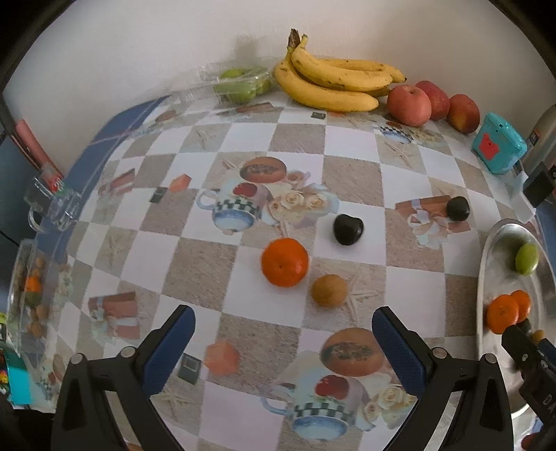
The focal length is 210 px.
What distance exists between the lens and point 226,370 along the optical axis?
0.145 m

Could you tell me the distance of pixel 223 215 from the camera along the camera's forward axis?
0.208 metres

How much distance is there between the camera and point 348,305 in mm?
161

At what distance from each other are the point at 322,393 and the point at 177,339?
116 millimetres

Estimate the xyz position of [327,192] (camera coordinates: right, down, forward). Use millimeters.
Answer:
(47, -52, 208)

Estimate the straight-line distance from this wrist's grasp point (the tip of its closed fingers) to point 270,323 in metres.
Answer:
0.042

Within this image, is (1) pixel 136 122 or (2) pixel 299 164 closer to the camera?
(2) pixel 299 164

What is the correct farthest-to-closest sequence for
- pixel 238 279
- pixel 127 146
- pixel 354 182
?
pixel 127 146
pixel 354 182
pixel 238 279

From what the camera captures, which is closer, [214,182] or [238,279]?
[238,279]

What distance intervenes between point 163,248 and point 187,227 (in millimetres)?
34

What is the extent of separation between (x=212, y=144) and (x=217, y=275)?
0.604ft

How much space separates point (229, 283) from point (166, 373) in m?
0.111

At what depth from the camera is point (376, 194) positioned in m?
0.202

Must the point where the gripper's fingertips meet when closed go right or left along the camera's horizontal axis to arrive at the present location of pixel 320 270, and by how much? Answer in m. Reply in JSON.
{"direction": "right", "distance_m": 0.033}

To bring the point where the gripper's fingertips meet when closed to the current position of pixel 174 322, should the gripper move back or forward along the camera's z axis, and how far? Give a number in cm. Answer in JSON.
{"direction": "back", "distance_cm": 4.6}

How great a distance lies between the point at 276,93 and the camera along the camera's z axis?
1.035 feet

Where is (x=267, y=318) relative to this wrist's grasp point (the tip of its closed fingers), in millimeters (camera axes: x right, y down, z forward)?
(-11, 24, 32)

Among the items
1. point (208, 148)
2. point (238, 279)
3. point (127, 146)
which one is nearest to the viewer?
point (238, 279)

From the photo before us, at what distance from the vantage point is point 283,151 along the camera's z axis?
237 mm

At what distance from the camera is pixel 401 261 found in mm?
172

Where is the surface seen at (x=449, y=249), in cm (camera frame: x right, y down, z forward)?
(17.2, 0.6, 16.9)

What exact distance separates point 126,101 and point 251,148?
0.543 m

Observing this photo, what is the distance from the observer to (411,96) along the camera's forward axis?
0.695 ft

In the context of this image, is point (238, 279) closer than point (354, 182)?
Yes

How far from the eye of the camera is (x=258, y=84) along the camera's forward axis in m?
0.271

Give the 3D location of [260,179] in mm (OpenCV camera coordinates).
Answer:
(-23, -70, 223)

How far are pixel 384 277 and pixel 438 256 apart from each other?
0.219ft
